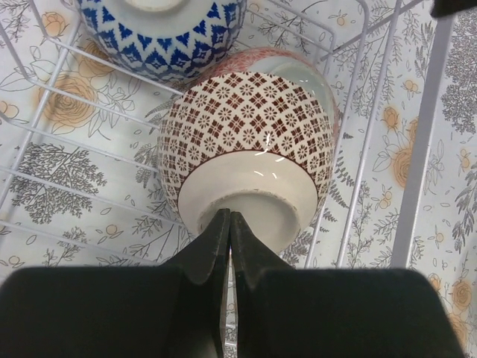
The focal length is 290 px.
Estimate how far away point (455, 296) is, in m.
0.30
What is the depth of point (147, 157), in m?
0.23
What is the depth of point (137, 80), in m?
0.23
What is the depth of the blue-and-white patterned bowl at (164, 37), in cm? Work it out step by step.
Actual span ≈ 8.6 cm
Edge pixels: (97, 41), (233, 41)
Span in the image = 233 − 97 = 136 px
Depth = focal length × actual span ÷ span in the image = 290 × 8.6 ÷ 136 = 18.3 cm
